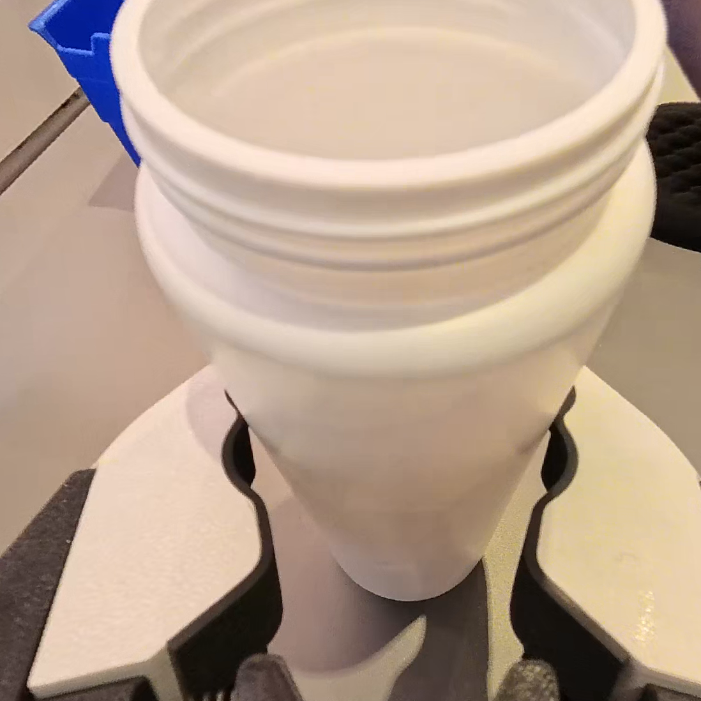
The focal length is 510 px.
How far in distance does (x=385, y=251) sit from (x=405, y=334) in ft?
0.037

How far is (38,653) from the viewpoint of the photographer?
62mm

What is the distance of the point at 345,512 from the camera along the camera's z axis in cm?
10.5

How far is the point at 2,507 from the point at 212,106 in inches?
9.64

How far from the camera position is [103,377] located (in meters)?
0.286

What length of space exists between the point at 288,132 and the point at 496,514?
97mm

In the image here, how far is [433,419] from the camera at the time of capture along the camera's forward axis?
0.067 m

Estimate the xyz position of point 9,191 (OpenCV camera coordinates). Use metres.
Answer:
(-0.224, -0.104, 0.381)

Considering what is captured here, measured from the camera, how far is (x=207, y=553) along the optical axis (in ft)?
0.243

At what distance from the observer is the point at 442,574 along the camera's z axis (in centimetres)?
14.9

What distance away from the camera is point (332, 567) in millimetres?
216

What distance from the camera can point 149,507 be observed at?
0.082m

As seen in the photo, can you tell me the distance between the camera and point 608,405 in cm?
10.2

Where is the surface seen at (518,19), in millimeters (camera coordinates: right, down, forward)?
(25, -47, 76)

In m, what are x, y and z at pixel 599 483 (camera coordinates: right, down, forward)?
(0.043, 0.023, 0.082)
